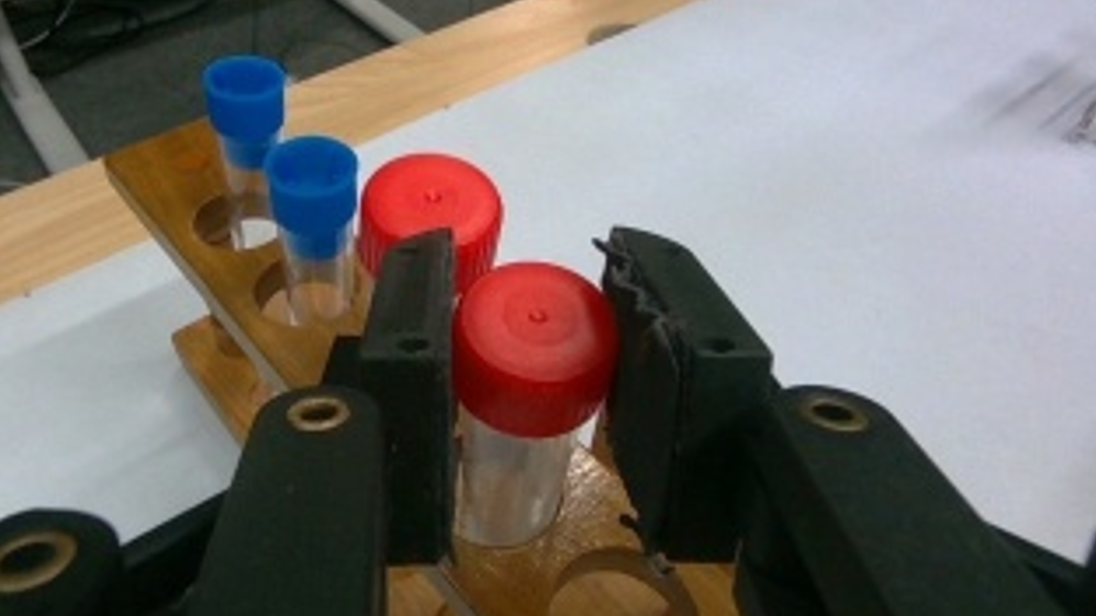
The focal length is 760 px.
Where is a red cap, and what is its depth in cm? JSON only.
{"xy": [533, 320], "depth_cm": 8.5}
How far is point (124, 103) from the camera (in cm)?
150.6
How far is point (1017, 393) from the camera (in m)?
0.247
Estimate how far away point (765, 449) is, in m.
0.070
